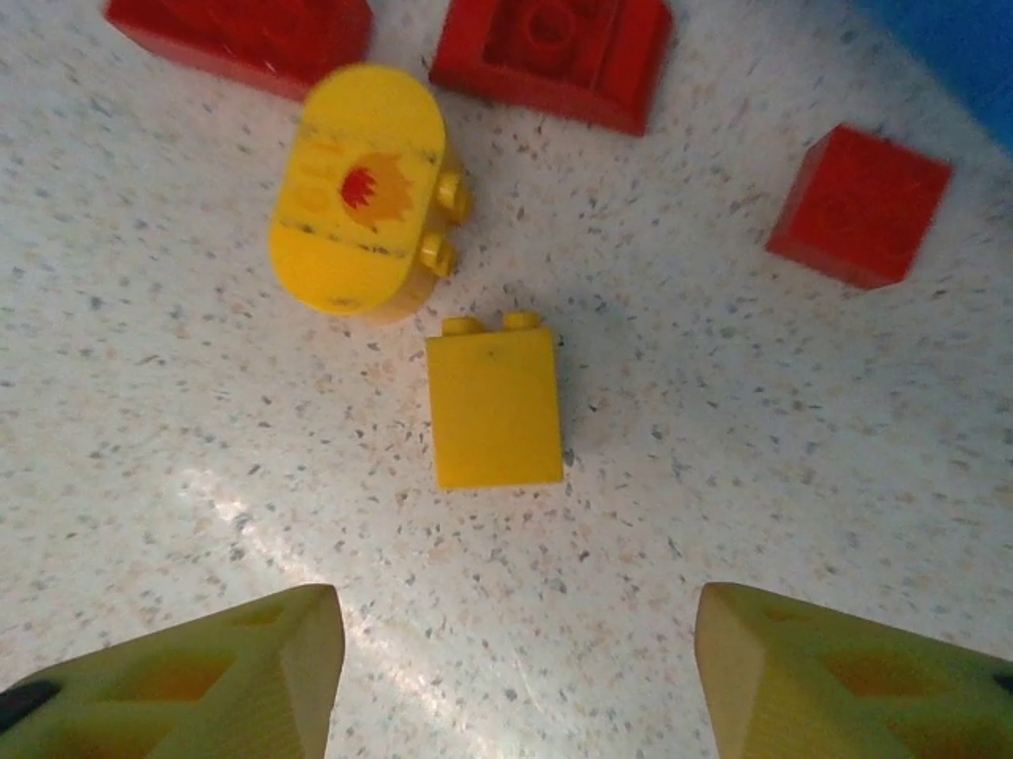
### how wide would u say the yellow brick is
Roughly 32 millimetres.

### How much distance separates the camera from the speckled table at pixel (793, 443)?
Roughly 178 millimetres.

